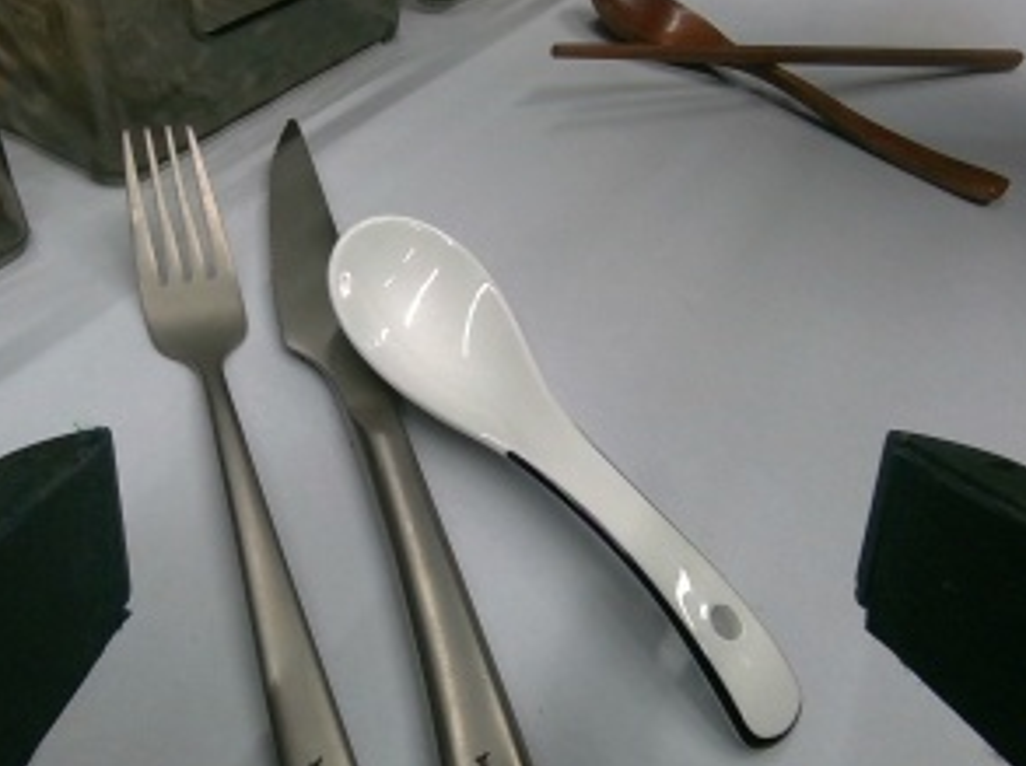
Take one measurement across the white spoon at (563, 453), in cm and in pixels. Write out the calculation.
True size ≈ 13.1 cm
Edge pixels: (346, 234), (797, 689)
Apparent size = √((797 − 346)² + (689 − 234)²) = 641 px
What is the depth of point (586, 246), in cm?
22.5
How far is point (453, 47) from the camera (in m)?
0.303
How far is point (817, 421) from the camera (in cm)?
18.8
